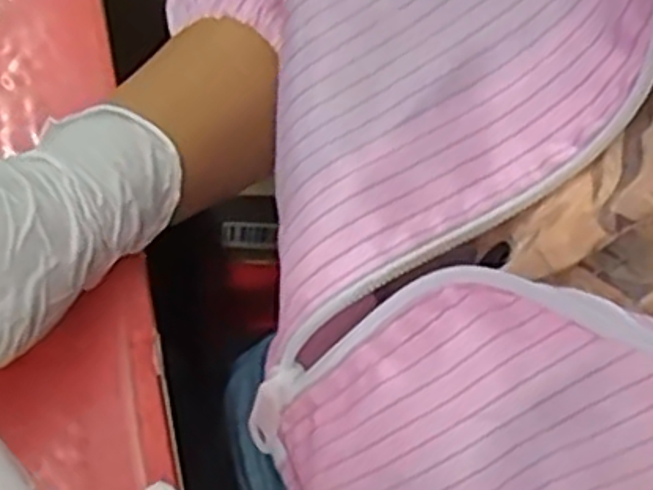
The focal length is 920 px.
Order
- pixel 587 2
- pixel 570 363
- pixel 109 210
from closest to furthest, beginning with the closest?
pixel 570 363 → pixel 587 2 → pixel 109 210

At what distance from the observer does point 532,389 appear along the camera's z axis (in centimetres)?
19.3

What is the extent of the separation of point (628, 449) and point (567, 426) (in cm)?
1.3

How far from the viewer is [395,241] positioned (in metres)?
0.23

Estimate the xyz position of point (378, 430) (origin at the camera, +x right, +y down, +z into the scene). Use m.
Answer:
(0.011, 0.041, 0.209)

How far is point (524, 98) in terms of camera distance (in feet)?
0.76

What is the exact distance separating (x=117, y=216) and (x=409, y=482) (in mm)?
137

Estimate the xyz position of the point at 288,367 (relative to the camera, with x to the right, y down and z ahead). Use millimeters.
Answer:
(-10, 31, 233)

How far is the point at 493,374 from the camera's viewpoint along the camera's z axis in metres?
0.20

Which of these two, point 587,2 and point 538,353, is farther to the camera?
point 587,2

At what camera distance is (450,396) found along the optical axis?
0.20m

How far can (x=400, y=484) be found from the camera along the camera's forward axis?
207 mm

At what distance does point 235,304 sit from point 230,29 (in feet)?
1.10

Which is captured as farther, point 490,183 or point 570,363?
point 490,183

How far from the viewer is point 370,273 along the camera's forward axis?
224mm

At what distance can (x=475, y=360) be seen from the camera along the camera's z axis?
19.6 centimetres

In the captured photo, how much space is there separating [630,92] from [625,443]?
0.08 m

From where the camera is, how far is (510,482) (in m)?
0.19

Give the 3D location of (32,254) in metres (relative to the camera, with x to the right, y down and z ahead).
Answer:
(-0.088, 0.003, 0.265)

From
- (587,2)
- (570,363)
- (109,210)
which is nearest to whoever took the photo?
(570,363)

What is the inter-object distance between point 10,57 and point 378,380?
0.827 ft

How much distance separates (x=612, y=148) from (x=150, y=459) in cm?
17.3

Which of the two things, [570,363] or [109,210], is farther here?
[109,210]
